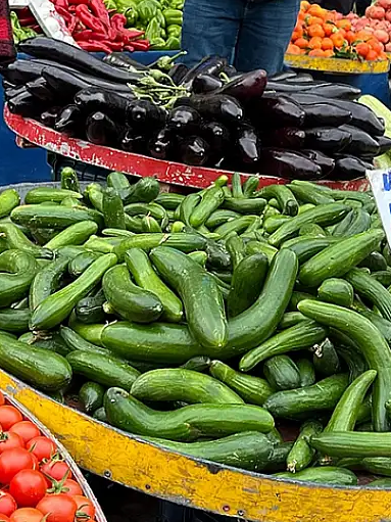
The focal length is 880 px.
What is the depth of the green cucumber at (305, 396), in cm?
190.7
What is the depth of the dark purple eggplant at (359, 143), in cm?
343.8
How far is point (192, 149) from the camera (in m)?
3.12
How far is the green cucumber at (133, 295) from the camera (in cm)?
195.6
